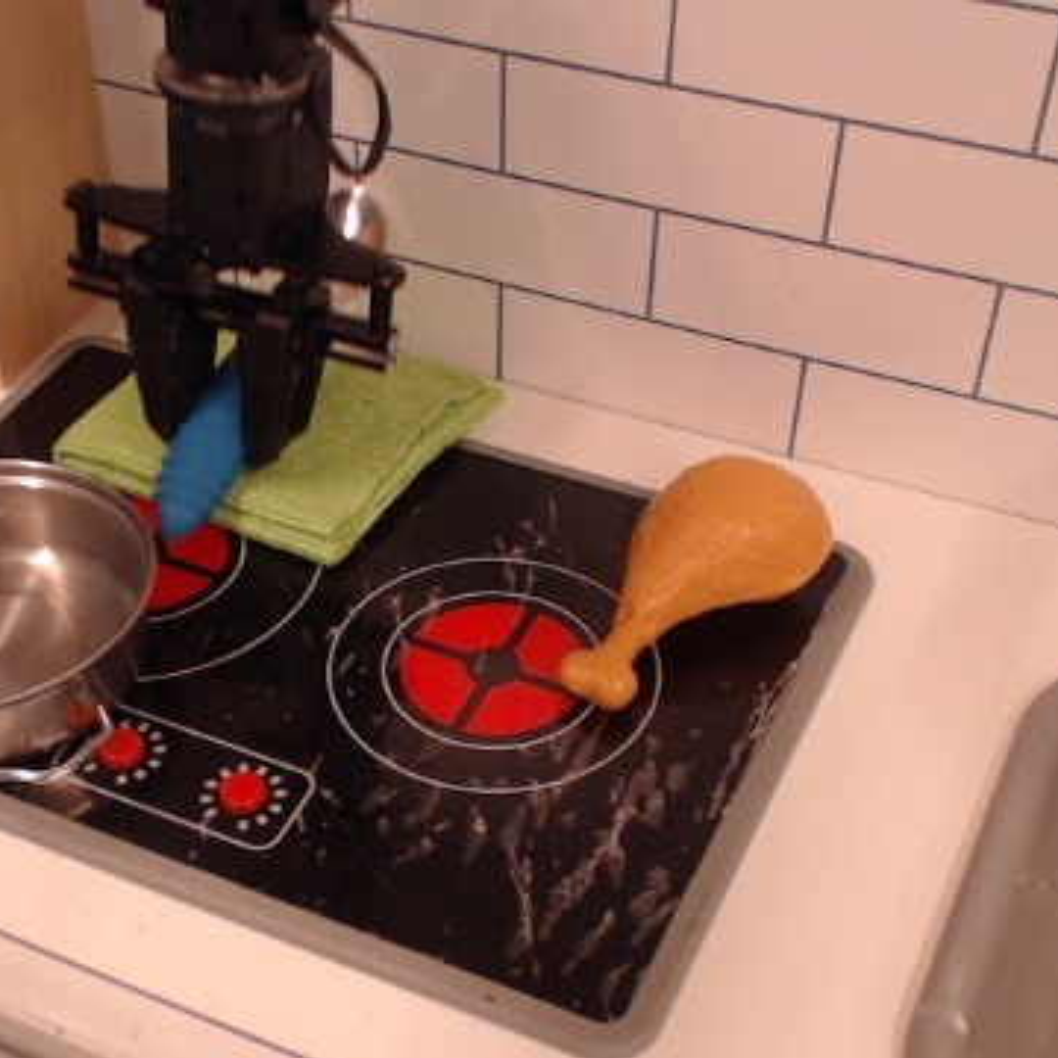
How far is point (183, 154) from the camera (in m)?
0.48
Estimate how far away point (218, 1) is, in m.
0.45
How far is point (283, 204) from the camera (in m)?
0.49
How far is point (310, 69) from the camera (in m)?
0.48
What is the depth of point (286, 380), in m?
0.50
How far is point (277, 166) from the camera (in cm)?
48.1
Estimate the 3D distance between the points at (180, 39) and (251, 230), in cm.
5.2
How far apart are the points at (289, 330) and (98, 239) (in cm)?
7.0
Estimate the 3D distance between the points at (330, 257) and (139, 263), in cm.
5.9
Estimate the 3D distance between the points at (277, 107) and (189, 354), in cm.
9.0
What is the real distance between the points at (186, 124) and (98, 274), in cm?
6.4
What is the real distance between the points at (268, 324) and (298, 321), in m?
0.009
